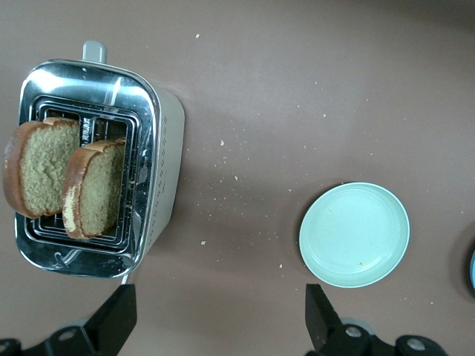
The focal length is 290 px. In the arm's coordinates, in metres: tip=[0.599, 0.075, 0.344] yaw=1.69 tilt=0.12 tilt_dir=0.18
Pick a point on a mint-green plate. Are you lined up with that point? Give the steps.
Mint-green plate: at (355, 228)
Where the gripper would land: (232, 176)
Offset right in the image: about 0.223 m
Offset up in the image: about -0.099 m
Image right, in the arm's axes = (cos(yaw), sin(yaw)) = (cos(1.69), sin(1.69)) = (-0.119, 0.993)
Image up, in the arm's axes = (-sin(yaw), cos(yaw)) = (-0.993, -0.119)
Move = offset right * image right + offset up * image up = 0.223 * (-0.119, 0.993) + (-0.099) * (-0.993, -0.119) = (0.072, 0.233) m
Target = tip + move = (0.599, 0.075) + (0.072, 0.233) = (0.671, 0.308) m
Length of the move = sqrt(0.072^2 + 0.233^2) = 0.244 m
Lined up (within 0.02 m)? 0.244 >= 0.02, so no
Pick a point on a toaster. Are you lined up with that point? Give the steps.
Toaster: at (114, 104)
Where the gripper would land: (232, 176)
Offset right in the image: about -0.120 m
Offset up in the image: about 0.115 m
Image right, in the arm's axes = (cos(yaw), sin(yaw)) = (cos(1.69), sin(1.69)) = (-0.119, 0.993)
Image up, in the arm's axes = (-sin(yaw), cos(yaw)) = (-0.993, -0.119)
Move = offset right * image right + offset up * image up = -0.120 * (-0.119, 0.993) + 0.115 * (-0.993, -0.119) = (-0.100, -0.133) m
Target = tip + move = (0.599, 0.075) + (-0.100, -0.133) = (0.499, -0.058) m
Length of the move = sqrt((-0.100)^2 + (-0.133)^2) = 0.166 m
Lined up (within 0.02 m)? 0.166 >= 0.02, so no
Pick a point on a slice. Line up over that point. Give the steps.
Slice: at (40, 148)
Where the gripper would land: (232, 176)
Offset right in the image: about -0.188 m
Offset up in the image: about 0.071 m
Image right, in the arm's axes = (cos(yaw), sin(yaw)) = (cos(1.69), sin(1.69)) = (-0.119, 0.993)
Image up, in the arm's axes = (-sin(yaw), cos(yaw)) = (-0.993, -0.119)
Move = offset right * image right + offset up * image up = -0.188 * (-0.119, 0.993) + 0.071 * (-0.993, -0.119) = (-0.048, -0.195) m
Target = tip + move = (0.599, 0.075) + (-0.048, -0.195) = (0.551, -0.120) m
Length of the move = sqrt((-0.048)^2 + (-0.195)^2) = 0.201 m
Lined up already (within 0.02 m)? 0.201 >= 0.02, so no
